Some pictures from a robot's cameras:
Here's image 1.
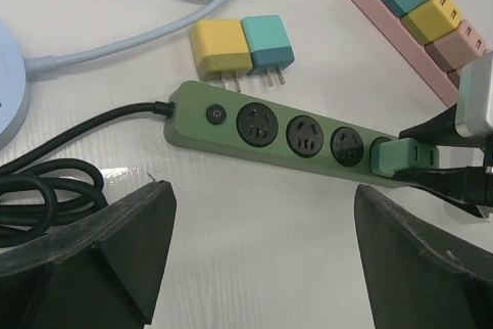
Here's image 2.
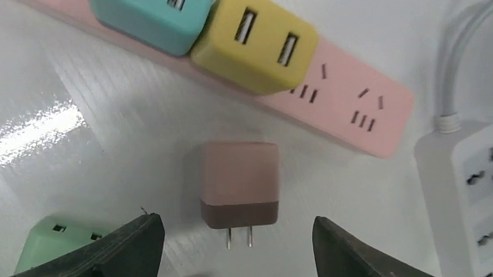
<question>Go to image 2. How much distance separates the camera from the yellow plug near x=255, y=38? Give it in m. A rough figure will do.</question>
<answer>0.12</answer>
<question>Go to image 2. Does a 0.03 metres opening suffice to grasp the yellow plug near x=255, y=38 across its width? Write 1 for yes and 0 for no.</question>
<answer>0</answer>
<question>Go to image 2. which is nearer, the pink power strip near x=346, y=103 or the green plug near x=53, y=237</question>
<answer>green plug</answer>
